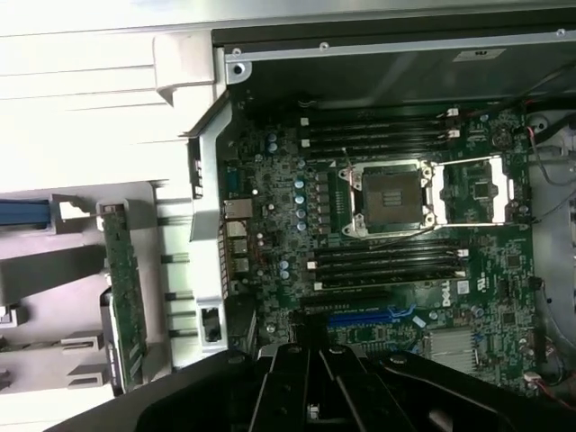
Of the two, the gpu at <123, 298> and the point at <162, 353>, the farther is the point at <162, 353>.
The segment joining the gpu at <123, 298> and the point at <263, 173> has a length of 0.171 m.
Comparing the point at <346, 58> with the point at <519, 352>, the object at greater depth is the point at <519, 352>.
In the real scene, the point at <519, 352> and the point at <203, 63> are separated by 0.399 m, point to point.
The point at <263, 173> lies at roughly 0.352 m from the camera.
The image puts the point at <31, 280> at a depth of 0.259 m.
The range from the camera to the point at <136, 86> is 0.366 m.
